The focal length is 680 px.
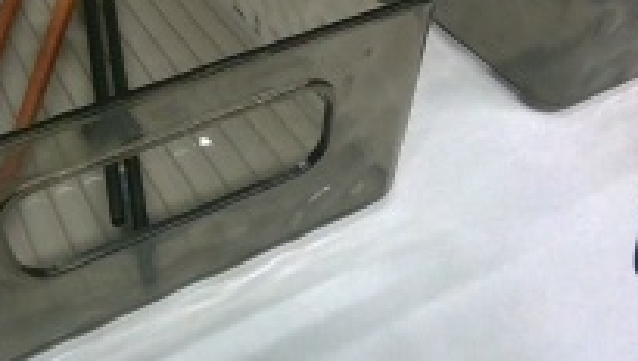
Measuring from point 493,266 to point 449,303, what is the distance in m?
0.020

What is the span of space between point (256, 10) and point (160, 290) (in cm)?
12.6

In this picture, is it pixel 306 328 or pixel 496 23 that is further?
pixel 496 23

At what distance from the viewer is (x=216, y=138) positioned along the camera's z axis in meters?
0.232

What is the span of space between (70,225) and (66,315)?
4.0cm

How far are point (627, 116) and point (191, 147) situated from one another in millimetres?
159

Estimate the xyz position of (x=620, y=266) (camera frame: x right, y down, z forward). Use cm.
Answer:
(8.8, 2.5, 21.3)

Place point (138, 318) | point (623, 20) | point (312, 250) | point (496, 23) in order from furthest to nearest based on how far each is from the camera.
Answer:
point (496, 23) > point (623, 20) > point (312, 250) > point (138, 318)

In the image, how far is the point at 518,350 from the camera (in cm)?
19.1

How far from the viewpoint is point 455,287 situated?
203 mm

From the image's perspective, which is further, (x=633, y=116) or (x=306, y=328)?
(x=633, y=116)

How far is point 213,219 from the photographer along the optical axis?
0.179 metres

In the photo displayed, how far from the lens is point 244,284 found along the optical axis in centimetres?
19.6

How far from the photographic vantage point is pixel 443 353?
0.189 metres

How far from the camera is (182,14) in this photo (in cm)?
27.8

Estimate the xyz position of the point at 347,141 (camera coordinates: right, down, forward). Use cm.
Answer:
(0.7, -1.1, 18.8)

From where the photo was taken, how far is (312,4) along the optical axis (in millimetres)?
227

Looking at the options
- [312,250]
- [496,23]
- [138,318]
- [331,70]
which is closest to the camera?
[331,70]

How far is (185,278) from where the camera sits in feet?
0.623

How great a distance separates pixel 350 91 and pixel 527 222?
0.082 metres

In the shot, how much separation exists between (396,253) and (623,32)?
11.4 cm

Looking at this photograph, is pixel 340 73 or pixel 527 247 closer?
pixel 340 73

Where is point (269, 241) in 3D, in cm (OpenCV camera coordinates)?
(-1.5, 1.7, 20.0)
